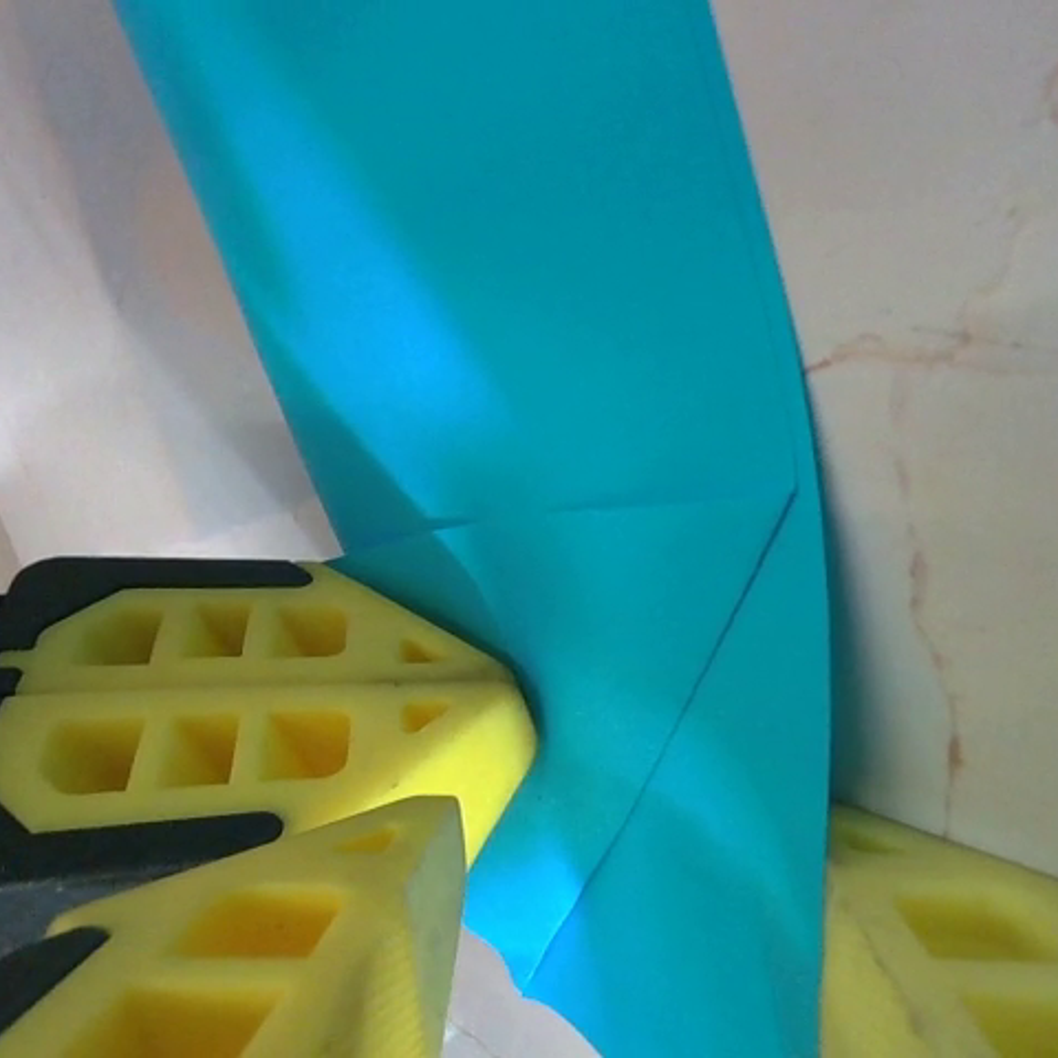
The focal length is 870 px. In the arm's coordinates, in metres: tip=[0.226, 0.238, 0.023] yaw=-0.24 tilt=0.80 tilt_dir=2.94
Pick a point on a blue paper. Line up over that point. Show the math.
Blue paper: pixel (486, 214)
Spot straight below the gripper: (690, 784)
Error right in the image: about -0.032 m
Error up in the image: about 0.059 m
Image right, in the arm's axes = (cos(yaw), sin(yaw)) = (cos(-0.24), sin(-0.24)) = (0.971, -0.238)
Image up, in the arm's axes = (-sin(yaw), cos(yaw)) = (0.238, 0.971)
Move = error right * image right + error up * image up = -0.032 * (0.971, -0.238) + 0.059 * (0.238, 0.971) = (-0.017, 0.065) m
New position = tip + move = (0.226, 0.238) + (-0.017, 0.065) = (0.209, 0.303) m
Distance to move = sqrt((-0.017)^2 + 0.065^2) = 0.067 m
Lined up before moving (within 0.02 m)? 0.067 >= 0.02, so no
